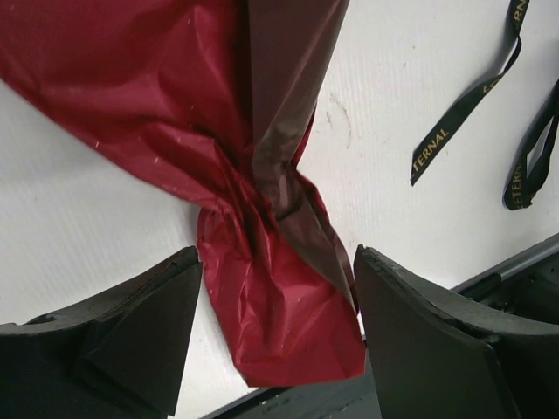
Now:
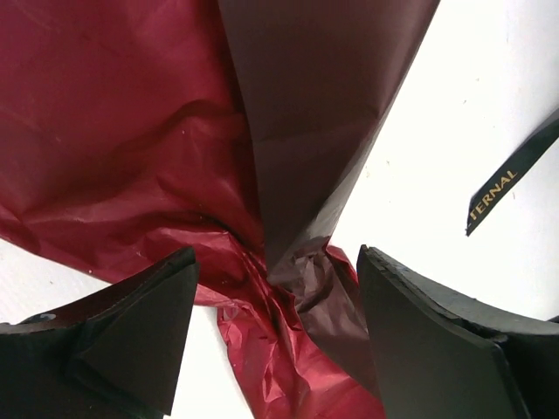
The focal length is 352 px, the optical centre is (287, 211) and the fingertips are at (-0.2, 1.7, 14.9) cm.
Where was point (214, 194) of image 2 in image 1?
[206, 95]
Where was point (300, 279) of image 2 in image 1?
[276, 187]
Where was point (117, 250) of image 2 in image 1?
[120, 133]
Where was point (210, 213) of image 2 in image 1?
[199, 118]
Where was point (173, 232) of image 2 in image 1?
[168, 129]
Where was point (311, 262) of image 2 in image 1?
[284, 176]
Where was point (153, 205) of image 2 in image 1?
[152, 101]
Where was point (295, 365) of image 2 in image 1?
[270, 272]
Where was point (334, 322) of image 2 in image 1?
[304, 234]
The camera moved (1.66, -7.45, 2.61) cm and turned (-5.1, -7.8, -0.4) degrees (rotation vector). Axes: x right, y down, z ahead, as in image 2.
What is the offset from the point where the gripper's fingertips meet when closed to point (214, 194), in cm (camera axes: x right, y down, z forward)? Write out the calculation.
Same point in image 1: (206, 95)
Lens distortion: small
Corrected for the turn = (206, 95) rotated by (5.1, 7.8, 0.4) degrees = (254, 62)
Disparity in y = 62 − 194 = -132 px
Pixels from centre = 62 − 211 = -149 px
Depth = (focal length × move down − pixels from centre × move ahead) ÷ disparity = (352 × (-7.45) − (-149) × 2.61) ÷ (-132) = (-2622.4 − (-388.89)) ÷ (-132) = -2233.51 ÷ (-132) = 16.9 cm
Right of the camera = (x − centre x) × depth ÷ focal length = (214 − 287) × 16.9 ÷ 352 = -3.5 cm
Down from the camera = (y − centre y) × depth ÷ focal length = (194 − 211) × 16.9 ÷ 352 = -0.8 cm
From the fingertips = (right, down, depth) − fingertips = (-3.5, -0.8, 16.9) − (-0.2, 1.7, 14.9) = (-3.3, -2.5, 2.0) cm
If I closed now, would that point be between the fingertips? no
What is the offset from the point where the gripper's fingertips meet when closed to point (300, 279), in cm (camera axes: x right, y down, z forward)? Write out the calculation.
Same point in image 1: (276, 187)
Lens distortion: small
Corrected for the turn = (276, 187) rotated by (5.1, 7.8, 0.4) degrees = (325, 155)
Disparity in y = 155 − 279 = -124 px
Pixels from centre = 155 − 211 = -56 px
Depth = (focal length × move down − pixels from centre × move ahead) ÷ disparity = (352 × (-7.45) − (-56) × 2.61) ÷ (-124) = (-2622.4 − (-146.16)) ÷ (-124) = -2476.24 ÷ (-124) = 20.0 cm
Right of the camera = (x − centre x) × depth ÷ focal length = (300 − 287) × 20.0 ÷ 352 = 0.7 cm
Down from the camera = (y − centre y) × depth ÷ focal length = (279 − 211) × 20.0 ÷ 352 = 3.9 cm
From the fingertips = (right, down, depth) − fingertips = (0.7, 3.9, 20.0) − (-0.2, 1.7, 14.9) = (0.9, 2.2, 5.1) cm
If I closed now, would that point be between the fingertips? no
